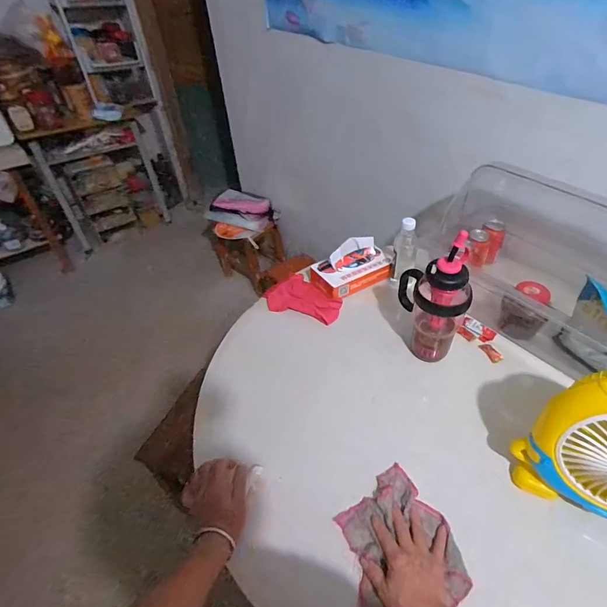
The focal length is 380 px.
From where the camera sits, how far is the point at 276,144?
5.754 feet

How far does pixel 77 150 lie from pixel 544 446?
2.429 m

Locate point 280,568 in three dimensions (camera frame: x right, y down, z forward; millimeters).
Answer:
(-28, 389, 563)

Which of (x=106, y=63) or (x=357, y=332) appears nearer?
(x=357, y=332)

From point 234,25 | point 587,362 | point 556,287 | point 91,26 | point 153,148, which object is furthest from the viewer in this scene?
point 153,148

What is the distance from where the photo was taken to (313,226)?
188.6cm

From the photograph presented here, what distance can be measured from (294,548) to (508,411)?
44.8 centimetres

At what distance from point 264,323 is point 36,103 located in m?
1.931

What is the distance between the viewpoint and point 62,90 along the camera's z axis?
6.926 ft

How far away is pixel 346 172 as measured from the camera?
1.735 metres

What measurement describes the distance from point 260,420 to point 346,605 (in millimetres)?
318

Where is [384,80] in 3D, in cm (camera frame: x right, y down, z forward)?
(33.2, -87.6, 148.2)

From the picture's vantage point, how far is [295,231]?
1904 mm

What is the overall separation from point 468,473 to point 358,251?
0.574 metres

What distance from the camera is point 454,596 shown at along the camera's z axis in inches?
19.33

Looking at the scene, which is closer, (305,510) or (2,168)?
(305,510)

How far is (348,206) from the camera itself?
1814mm

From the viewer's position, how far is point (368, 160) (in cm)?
168.8

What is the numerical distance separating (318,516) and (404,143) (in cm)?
152.2

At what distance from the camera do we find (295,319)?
898 millimetres

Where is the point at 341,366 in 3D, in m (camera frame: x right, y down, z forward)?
(0.089, 0.137, 0.804)

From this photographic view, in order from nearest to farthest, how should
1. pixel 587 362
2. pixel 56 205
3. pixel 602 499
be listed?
1. pixel 602 499
2. pixel 587 362
3. pixel 56 205

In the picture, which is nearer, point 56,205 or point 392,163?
point 392,163
